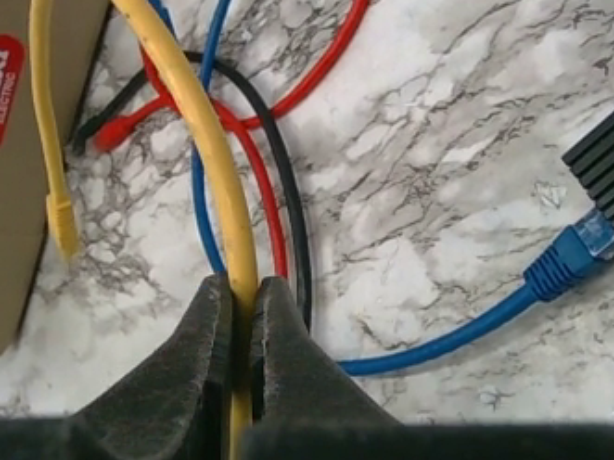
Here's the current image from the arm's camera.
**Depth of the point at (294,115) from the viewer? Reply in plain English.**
It's about 33.4 centimeters away.

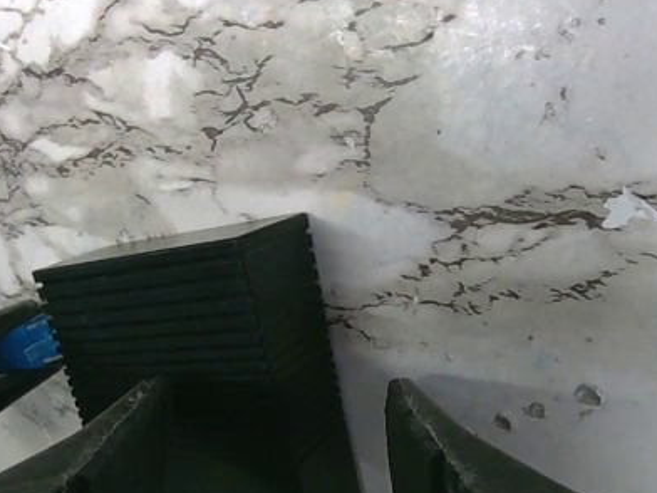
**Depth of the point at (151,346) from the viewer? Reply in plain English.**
It's about 14.5 centimeters away.

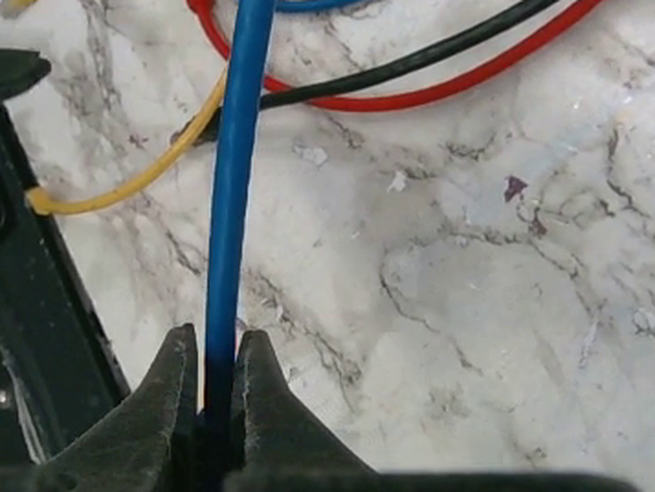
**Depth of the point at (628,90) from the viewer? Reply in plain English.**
It's about 24.8 centimeters away.

